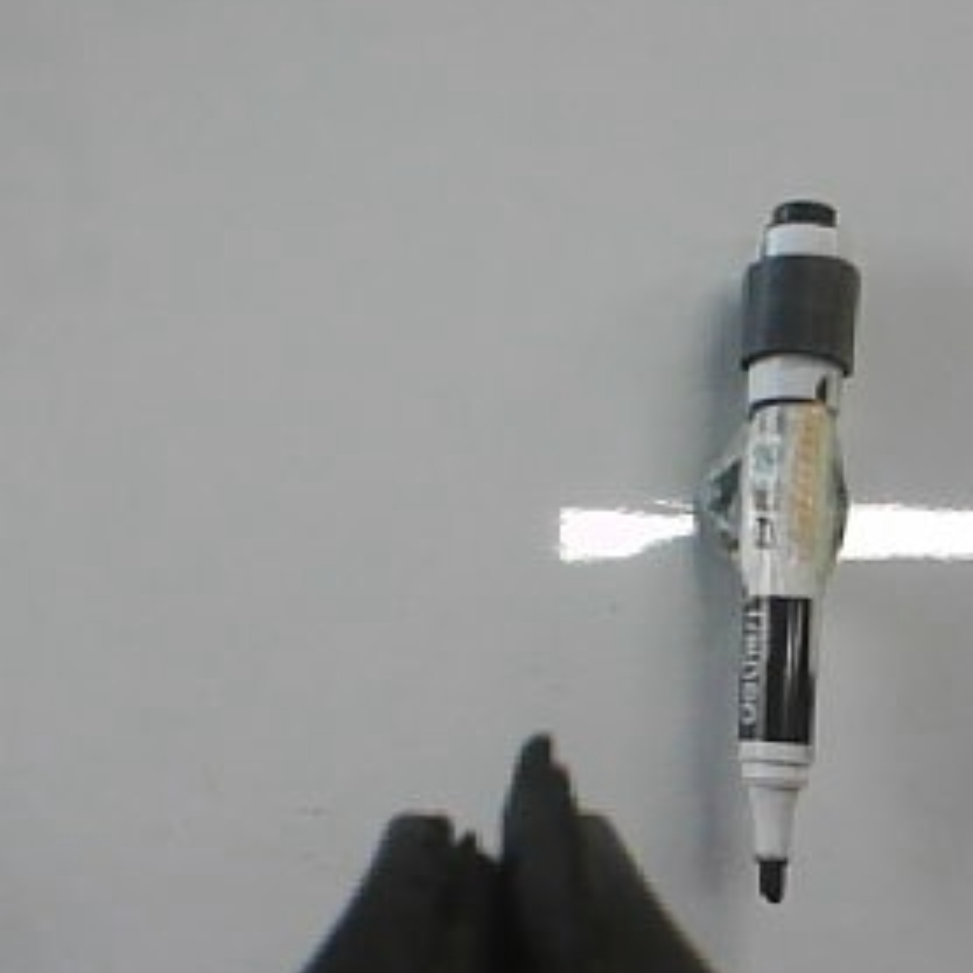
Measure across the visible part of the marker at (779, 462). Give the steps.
Physical size ≈ 13.7 cm
Edge pixels: (756, 872), (794, 204)
Apparent size = √((794 − 756)² + (872 − 204)²) = 669 px
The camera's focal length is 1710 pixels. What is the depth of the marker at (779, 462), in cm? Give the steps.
Distance = focal length × physical size / apparent size = 1710 × 13.7 / 669 = 35.0 cm
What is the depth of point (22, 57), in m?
0.368
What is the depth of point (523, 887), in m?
0.115
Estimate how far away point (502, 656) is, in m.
0.359
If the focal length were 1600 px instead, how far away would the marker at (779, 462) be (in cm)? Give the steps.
Distance = focal length × physical size / apparent size = 1600 × 13.7 / 669 = 32.8 cm
